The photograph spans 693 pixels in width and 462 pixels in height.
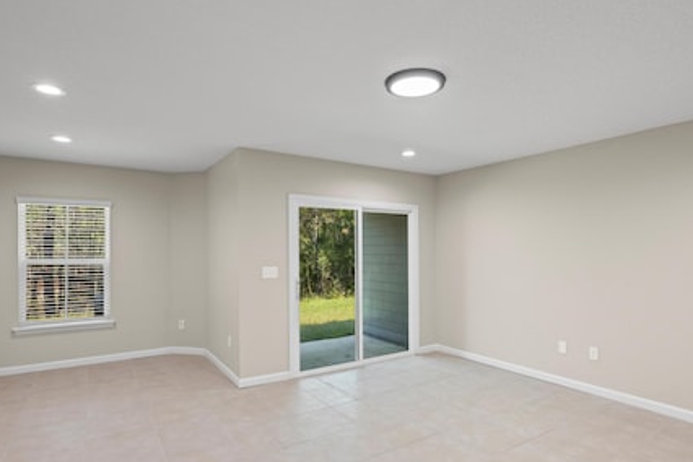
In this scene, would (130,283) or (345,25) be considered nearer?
(345,25)

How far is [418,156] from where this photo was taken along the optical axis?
4.53 m

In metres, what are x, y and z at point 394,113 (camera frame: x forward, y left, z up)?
(3.14, -0.38, 0.92)

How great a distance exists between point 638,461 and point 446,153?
3.15 metres

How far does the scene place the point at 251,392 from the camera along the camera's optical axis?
3.88 m

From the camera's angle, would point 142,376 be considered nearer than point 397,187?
Yes

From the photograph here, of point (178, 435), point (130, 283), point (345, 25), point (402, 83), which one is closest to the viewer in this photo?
point (345, 25)

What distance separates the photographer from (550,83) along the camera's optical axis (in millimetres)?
2566

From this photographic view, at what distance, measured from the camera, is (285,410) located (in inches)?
135

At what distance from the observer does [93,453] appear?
276 cm

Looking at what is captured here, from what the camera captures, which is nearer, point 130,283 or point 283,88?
point 283,88

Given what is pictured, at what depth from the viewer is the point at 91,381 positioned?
4265mm

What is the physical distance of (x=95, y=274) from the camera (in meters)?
5.02

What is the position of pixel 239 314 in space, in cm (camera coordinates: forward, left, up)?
(406, 108, -87)

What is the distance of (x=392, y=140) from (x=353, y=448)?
2.71m

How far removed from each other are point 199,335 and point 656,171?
5482 mm

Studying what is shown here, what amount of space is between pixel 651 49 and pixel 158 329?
18.8ft

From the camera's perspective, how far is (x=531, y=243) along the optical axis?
4.39 m

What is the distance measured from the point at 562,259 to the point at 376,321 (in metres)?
2.71

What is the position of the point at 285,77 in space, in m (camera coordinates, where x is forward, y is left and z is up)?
(2.51, 0.37, 0.94)

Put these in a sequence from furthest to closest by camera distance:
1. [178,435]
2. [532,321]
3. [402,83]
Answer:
1. [532,321]
2. [178,435]
3. [402,83]

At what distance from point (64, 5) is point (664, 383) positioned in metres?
4.79

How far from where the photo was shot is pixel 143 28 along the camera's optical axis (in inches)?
78.2
